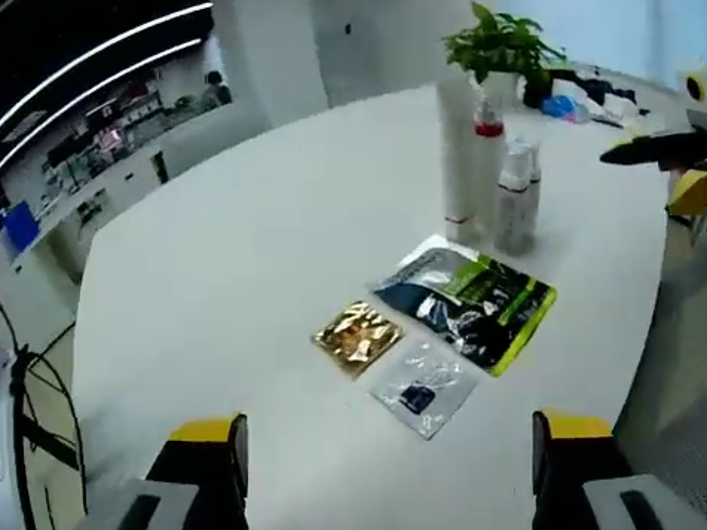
Question: Work out whether the white round table at (216, 260) or the potted plant at (498, 45) is the more distant one. Use a full sentence.
Answer: For the white round table at (216, 260) versus the potted plant at (498, 45), the deeper object is the potted plant.

Question: Any idea how far the surface at (385, 25) is from the white round table at (216, 260)? No need to be exact. Use a full sentence.
Answer: A straight line from the surface at (385, 25) to the white round table at (216, 260) would be 115 inches long.

Question: How far is the gold sachet at (357, 337) from me, looking through this camera? No need to be exact. Use a full sentence.
Answer: The distance between the lens and the gold sachet at (357, 337) is 11 inches.

Question: Give the depth of the surface at (262, 178) relative to the camera. No need to be exact. Use a full sentence.
Answer: The surface at (262, 178) has a depth from the camera of 25 inches.

Question: For this image, determine the depth of the surface at (331, 394). No need to be exact. Use a full sentence.
Answer: The surface at (331, 394) has a depth from the camera of 9 inches.

Question: how far the potted plant at (498, 45) from the gold sachet at (357, 337)
No need to be exact. Use a full sentence.
Answer: The segment joining the potted plant at (498, 45) and the gold sachet at (357, 337) has a length of 40 inches.

Question: Along the viewing direction, how far away is the surface at (432, 254)? No need to be exact. Use a full sentence.
Answer: Looking through the camera, the surface at (432, 254) is about 13 inches away.

Question: Estimate the distance between the camera and the surface at (389, 499). No need to be exact. Use a full sentence.
Answer: Along the camera's viewing axis, the surface at (389, 499) is 6 inches out.

